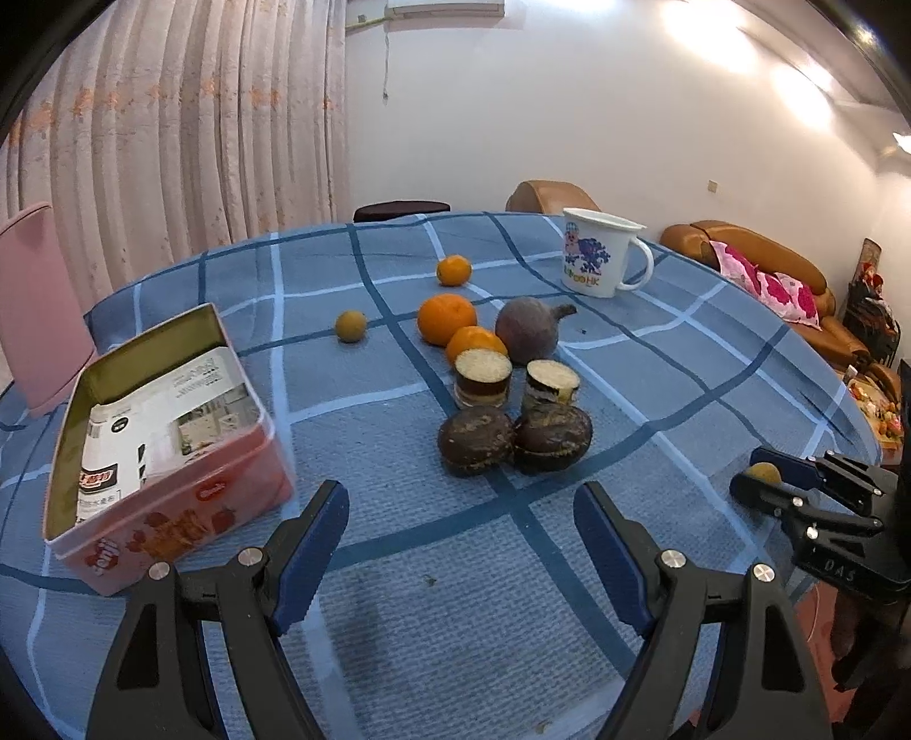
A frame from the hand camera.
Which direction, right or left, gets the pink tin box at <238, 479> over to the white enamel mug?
right
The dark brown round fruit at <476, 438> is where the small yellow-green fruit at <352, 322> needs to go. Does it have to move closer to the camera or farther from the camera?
closer
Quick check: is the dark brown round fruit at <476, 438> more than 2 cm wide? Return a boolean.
true
